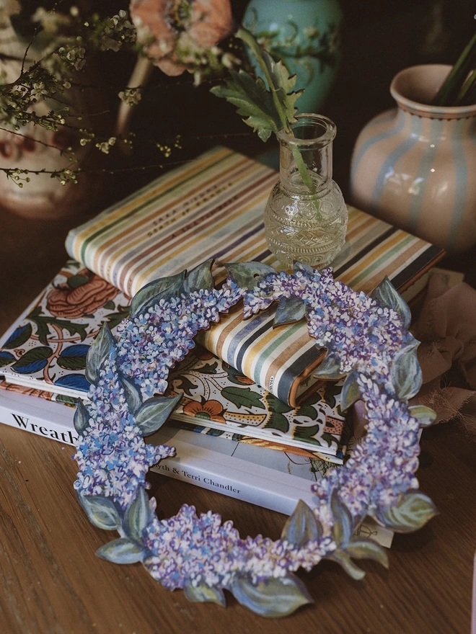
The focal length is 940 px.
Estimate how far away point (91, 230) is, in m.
0.67
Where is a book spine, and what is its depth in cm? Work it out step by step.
Location: (233, 482)
Endpoints: (153, 466), (311, 503)
Size in the image = sqrt((311 - 153)^2 + (503 - 466)^2) = 162 px
True size ≈ 9.3 cm
Distance = focal length * true size / size in the image = 940 * 9.3 / 162 = 54.0 cm
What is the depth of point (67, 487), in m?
0.56
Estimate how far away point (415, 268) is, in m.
0.62
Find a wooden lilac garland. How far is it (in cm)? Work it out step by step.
Location: (340, 493)
Endpoints: (80, 498), (417, 372)
Size in the image = sqrt((417 - 80)^2 + (498 - 372)^2) = 360 px
True size ≈ 20.4 cm
Distance = focal length * true size / size in the image = 940 * 20.4 / 360 = 53.3 cm
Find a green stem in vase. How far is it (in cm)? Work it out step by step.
Location: (280, 109)
Endpoints: (241, 27), (319, 210)
Size in the image = sqrt((319 - 241)^2 + (210 - 27)^2) = 199 px
True size ≈ 10.9 cm
Distance = focal length * true size / size in the image = 940 * 10.9 / 199 = 51.5 cm
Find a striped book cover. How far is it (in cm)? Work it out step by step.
Location: (234, 233)
Endpoints: (92, 219), (404, 288)
Size in the image = sqrt((404 - 92)^2 + (288 - 219)^2) = 320 px
True size ≈ 22.0 cm
Distance = focal length * true size / size in the image = 940 * 22.0 / 320 = 64.6 cm
